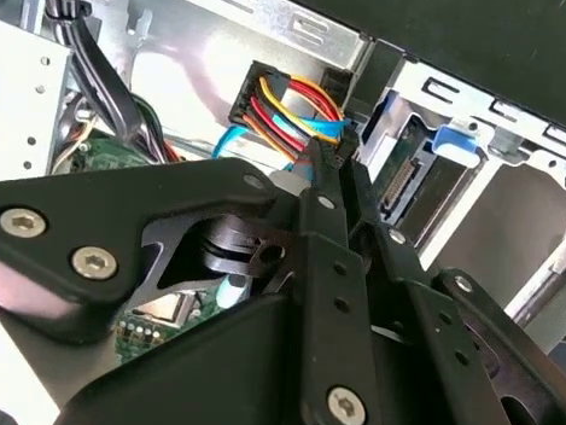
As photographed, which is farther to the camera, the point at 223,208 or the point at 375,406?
the point at 223,208

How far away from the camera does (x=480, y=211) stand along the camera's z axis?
0.282 meters

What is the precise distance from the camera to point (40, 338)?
6.9 cm

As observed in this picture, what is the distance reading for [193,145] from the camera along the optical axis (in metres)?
0.345

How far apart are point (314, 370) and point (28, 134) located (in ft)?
0.481

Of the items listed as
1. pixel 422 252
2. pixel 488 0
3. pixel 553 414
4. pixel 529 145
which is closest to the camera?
pixel 553 414

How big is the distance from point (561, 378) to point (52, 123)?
167mm

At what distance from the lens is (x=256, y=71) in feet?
0.602

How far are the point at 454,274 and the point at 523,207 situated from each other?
0.149 meters

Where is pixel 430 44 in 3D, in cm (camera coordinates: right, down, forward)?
(4.4, -5.0, 14.0)

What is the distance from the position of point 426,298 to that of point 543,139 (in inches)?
3.82

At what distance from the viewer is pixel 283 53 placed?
313 millimetres

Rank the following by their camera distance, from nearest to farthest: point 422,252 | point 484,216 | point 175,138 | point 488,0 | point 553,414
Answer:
point 553,414 → point 488,0 → point 422,252 → point 484,216 → point 175,138

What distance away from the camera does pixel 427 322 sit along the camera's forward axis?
8.9cm

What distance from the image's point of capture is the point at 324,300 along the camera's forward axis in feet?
0.267

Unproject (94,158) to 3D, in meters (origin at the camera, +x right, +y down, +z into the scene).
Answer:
(-0.131, -0.038, 0.336)

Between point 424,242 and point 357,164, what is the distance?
0.063 m

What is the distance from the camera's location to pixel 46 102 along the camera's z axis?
162 mm

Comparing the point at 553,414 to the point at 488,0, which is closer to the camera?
the point at 553,414

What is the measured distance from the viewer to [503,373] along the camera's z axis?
0.329 feet

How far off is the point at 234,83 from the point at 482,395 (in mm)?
281

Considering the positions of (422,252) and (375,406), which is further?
(422,252)

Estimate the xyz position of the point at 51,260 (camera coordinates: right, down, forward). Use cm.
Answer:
(-3.3, 0.7, 6.9)
